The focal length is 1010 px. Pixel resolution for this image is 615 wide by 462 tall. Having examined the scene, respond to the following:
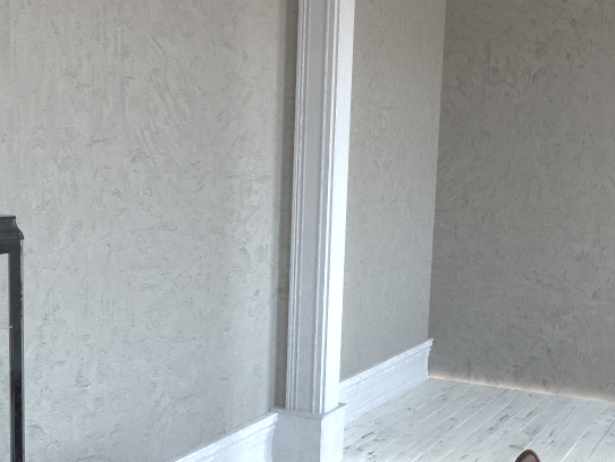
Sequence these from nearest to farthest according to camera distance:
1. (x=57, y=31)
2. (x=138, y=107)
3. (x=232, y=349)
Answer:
1. (x=57, y=31)
2. (x=138, y=107)
3. (x=232, y=349)

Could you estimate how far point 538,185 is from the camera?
22.6ft

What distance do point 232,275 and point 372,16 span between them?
207cm

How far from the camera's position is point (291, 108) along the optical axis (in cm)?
508

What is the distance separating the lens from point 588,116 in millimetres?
6716

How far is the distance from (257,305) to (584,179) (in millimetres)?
2856

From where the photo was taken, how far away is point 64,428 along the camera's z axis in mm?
3719

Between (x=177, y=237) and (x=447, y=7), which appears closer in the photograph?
(x=177, y=237)

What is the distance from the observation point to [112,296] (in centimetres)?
394

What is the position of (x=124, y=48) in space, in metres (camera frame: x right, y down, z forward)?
(-0.69, -0.69, 3.91)

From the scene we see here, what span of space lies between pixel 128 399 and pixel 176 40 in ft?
4.84

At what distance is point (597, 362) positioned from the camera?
22.2ft

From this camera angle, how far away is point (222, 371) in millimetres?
4722

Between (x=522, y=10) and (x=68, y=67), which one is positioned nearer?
(x=68, y=67)

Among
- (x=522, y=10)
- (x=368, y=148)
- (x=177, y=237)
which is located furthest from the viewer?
(x=522, y=10)

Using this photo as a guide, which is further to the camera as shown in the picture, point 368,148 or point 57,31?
point 368,148

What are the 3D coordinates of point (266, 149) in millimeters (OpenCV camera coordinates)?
(-200, -395, 4953)

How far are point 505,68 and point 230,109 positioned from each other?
2.93 meters

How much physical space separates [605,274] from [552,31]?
1.67 metres

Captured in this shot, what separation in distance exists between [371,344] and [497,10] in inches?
97.2

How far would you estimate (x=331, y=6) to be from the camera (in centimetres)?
492

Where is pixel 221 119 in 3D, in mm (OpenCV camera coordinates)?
(-381, -494, 4567)

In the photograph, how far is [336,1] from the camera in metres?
4.92
